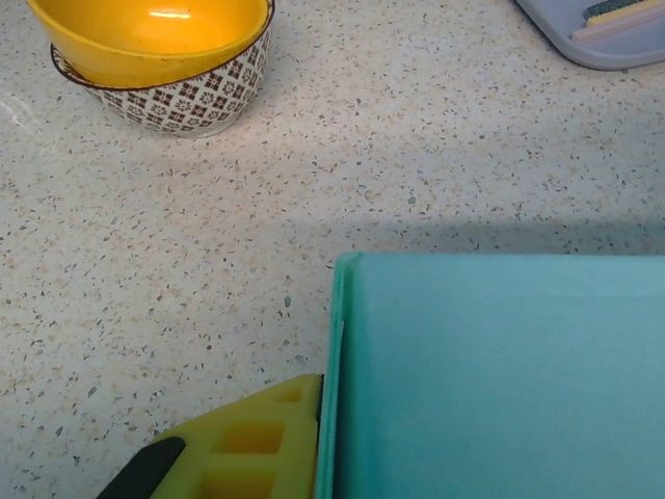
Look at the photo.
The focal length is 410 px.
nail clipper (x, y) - not in the image
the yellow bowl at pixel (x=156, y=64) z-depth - 176mm
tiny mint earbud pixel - tiny mint earbud not visible
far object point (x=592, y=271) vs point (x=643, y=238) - point (x=643, y=238)
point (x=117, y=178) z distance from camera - 242mm
